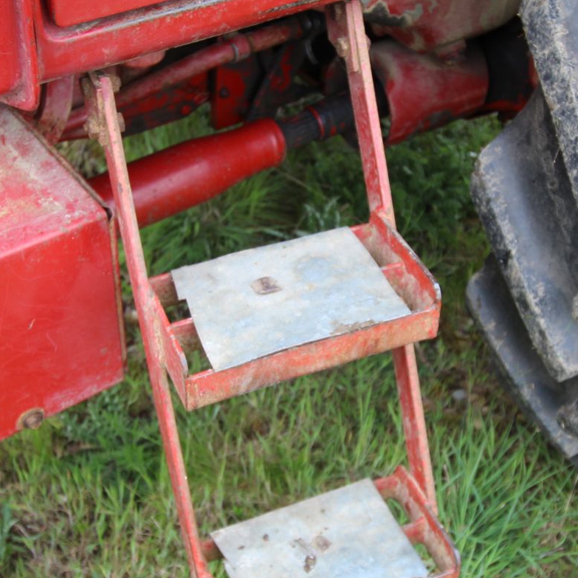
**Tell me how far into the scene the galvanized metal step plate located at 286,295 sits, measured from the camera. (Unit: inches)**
Depth: 72.5 inches.

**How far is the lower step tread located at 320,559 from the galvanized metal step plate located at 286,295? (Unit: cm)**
It's about 34.7 centimeters.

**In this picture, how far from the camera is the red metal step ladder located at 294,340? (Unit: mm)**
I'd say 1763 millimeters.

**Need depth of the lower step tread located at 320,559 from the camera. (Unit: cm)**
Close to 191.4 centimeters.

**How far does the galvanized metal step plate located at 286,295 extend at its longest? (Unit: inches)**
Around 9.7 inches long.

